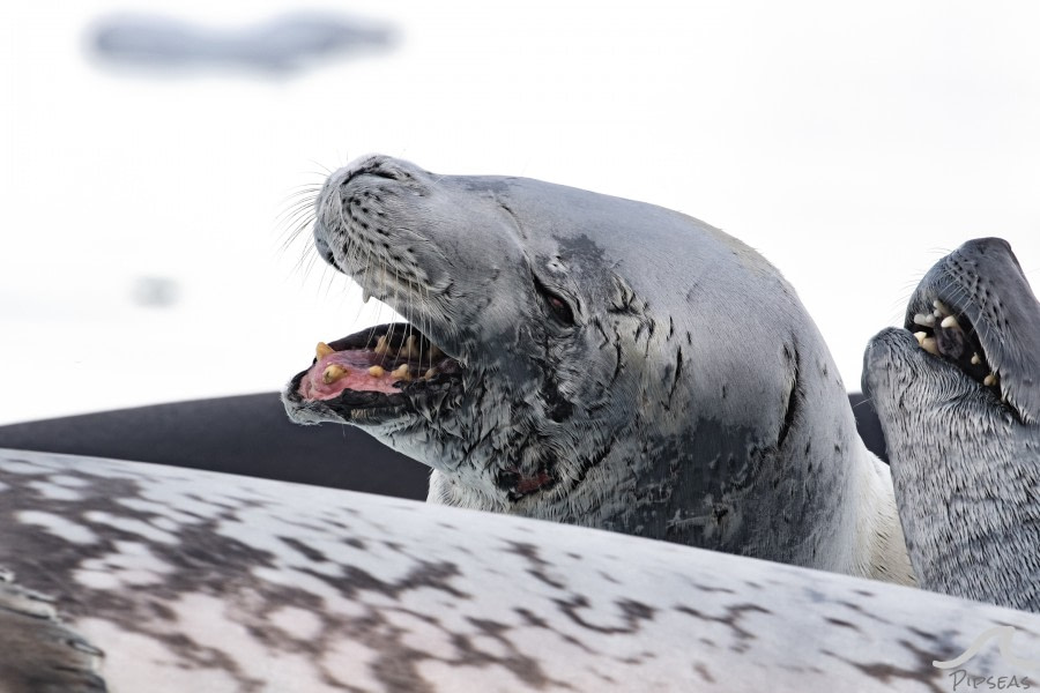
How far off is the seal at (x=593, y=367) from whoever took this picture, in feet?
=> 4.7 ft
